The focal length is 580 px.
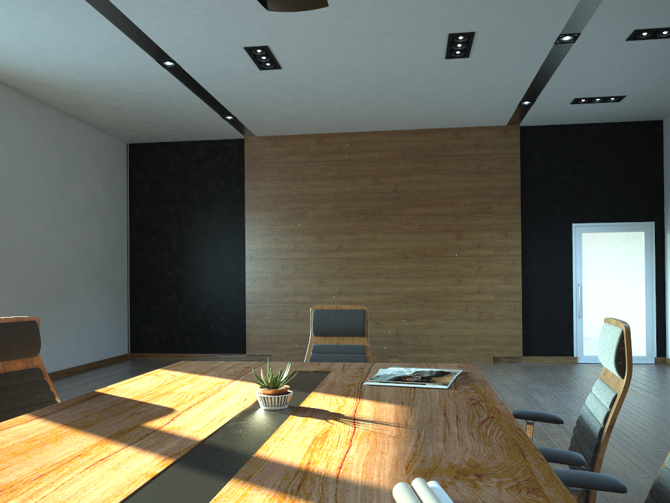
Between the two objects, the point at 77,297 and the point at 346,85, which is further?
the point at 77,297

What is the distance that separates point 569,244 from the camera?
9.02m

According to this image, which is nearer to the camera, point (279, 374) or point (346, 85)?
point (279, 374)

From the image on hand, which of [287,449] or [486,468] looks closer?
[486,468]

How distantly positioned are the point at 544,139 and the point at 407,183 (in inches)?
87.6

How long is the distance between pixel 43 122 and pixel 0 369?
6.05m

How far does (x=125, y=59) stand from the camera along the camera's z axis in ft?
20.6

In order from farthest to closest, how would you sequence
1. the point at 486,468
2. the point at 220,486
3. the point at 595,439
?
the point at 595,439 > the point at 486,468 > the point at 220,486

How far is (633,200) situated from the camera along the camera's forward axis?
29.2ft

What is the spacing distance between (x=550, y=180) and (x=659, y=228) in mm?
1778

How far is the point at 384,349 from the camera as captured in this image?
30.5 ft

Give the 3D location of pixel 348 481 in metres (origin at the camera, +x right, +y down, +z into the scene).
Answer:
(0.03, 0.49, 1.39)

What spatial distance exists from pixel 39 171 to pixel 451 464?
769cm

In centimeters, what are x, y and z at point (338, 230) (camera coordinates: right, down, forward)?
(6, -77, 941)

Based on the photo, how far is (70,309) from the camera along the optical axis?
27.4 feet

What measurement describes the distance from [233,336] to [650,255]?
22.1 ft

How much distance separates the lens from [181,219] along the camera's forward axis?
9.88 metres

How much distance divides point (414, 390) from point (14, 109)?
22.5 ft

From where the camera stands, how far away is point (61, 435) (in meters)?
1.84

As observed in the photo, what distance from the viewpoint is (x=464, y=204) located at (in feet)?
30.0

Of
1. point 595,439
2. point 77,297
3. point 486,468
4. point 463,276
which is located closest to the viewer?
point 486,468

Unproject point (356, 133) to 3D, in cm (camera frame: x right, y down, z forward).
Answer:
(35, -234, 938)

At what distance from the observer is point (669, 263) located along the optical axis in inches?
341
